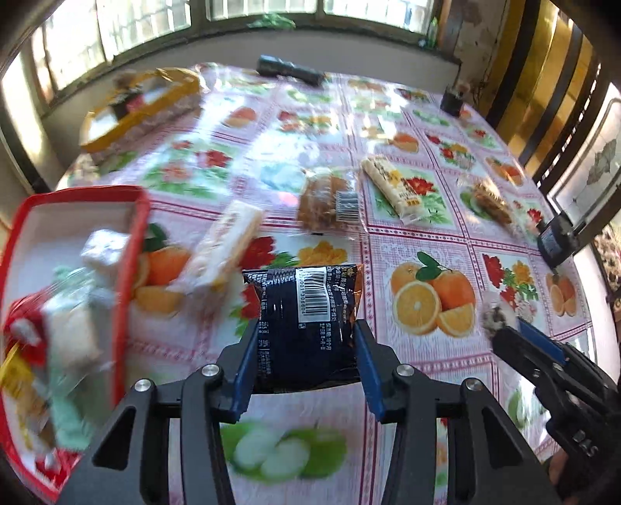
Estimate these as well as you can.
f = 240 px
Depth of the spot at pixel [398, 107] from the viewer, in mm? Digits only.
375
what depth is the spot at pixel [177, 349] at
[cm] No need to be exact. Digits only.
14
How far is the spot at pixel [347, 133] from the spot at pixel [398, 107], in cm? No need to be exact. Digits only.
19
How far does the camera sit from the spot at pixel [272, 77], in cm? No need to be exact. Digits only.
40
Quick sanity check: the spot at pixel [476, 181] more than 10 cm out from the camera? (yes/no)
yes
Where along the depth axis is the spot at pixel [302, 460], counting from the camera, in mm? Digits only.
117
